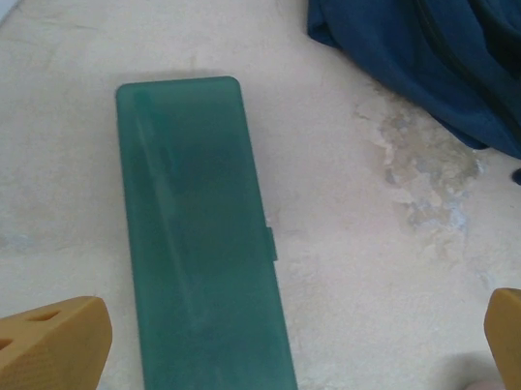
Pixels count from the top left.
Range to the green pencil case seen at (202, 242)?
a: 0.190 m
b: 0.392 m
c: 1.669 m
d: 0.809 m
a
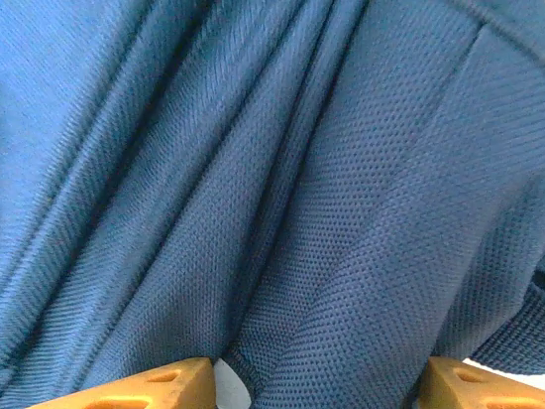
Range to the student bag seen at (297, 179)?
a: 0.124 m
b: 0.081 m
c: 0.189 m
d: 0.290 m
b
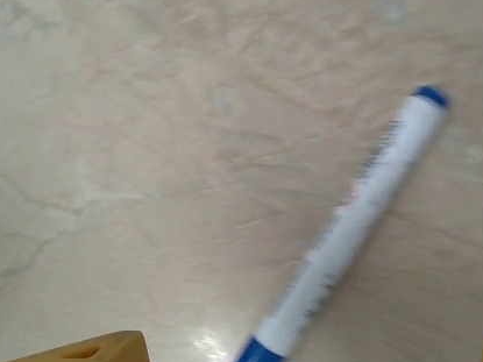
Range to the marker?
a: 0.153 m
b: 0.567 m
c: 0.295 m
a
